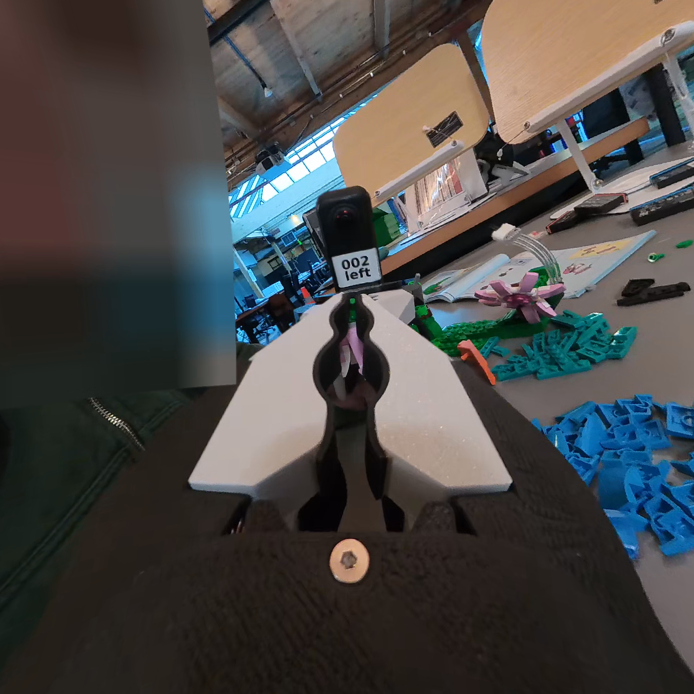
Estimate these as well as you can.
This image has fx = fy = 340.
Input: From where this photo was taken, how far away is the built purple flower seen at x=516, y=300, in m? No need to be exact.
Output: 0.25
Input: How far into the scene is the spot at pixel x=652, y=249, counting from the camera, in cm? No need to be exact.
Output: 31
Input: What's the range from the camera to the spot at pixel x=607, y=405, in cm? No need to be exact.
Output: 18
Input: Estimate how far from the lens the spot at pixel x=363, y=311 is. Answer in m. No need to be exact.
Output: 0.12
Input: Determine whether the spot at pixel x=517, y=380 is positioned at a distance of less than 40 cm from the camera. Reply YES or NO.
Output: YES
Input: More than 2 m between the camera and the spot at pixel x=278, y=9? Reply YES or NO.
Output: YES
